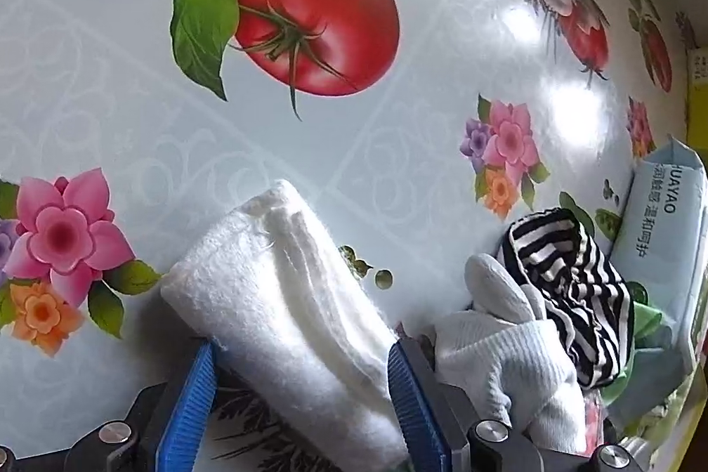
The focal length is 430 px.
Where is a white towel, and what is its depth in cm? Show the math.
Pixel: (267, 286)
Edges: (256, 391), (364, 293)
Size in the image = √((364 - 256)² + (391 - 293)²) = 146 px
Actual size ≈ 4.3 cm
Distance = focal length · actual size / size in the image = 430 · 4.3 / 146 = 12.7 cm
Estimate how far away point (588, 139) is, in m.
0.205
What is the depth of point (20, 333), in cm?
11.1
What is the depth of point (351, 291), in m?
0.125
